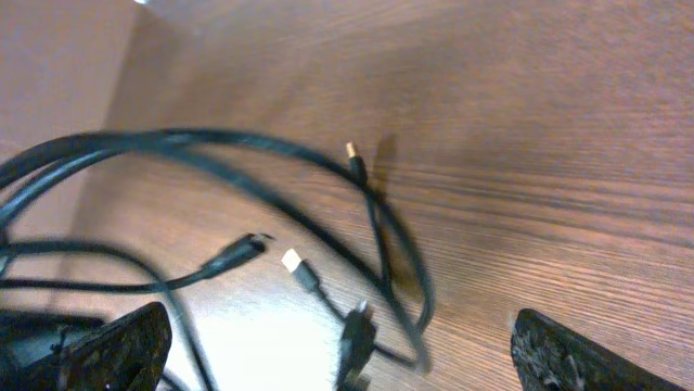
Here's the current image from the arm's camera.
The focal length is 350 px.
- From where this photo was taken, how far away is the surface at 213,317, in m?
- 0.378 m
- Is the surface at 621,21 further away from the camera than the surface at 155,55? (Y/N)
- N
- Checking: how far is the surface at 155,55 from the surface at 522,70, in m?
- 0.709 m
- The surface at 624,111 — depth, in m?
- 0.190 m
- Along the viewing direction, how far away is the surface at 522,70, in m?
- 0.231 m
